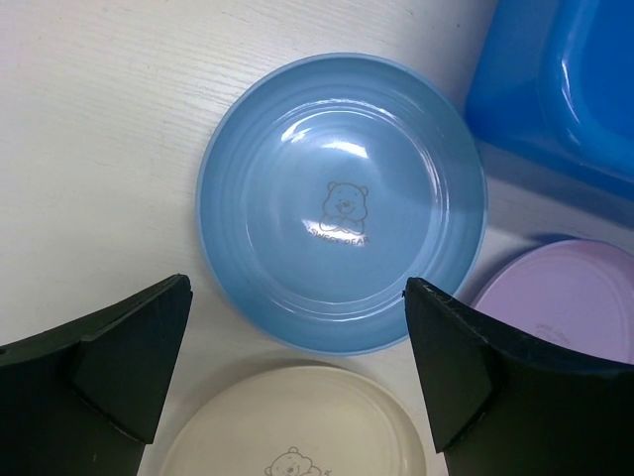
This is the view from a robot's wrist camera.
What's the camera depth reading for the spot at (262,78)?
23.6 cm

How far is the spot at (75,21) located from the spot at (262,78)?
12.1 cm

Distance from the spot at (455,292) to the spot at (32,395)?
26.5 cm

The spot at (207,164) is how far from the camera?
24.2 cm

